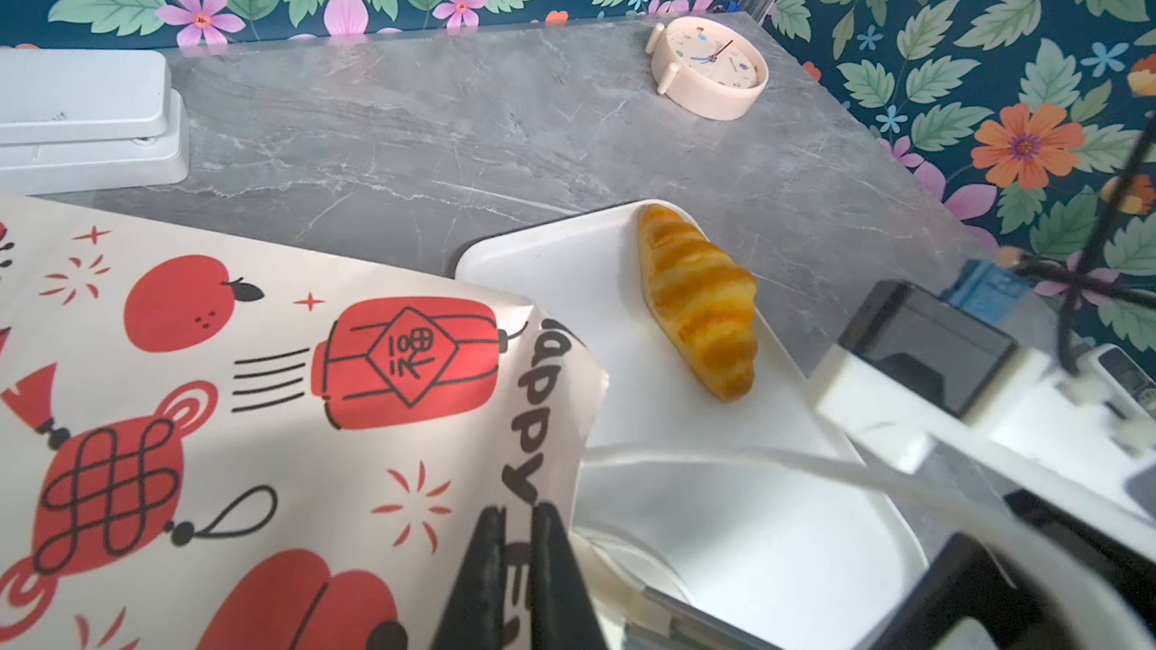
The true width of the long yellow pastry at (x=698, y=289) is 68 mm.
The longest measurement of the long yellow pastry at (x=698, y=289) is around 135 mm.
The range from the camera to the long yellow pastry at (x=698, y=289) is 335 mm.
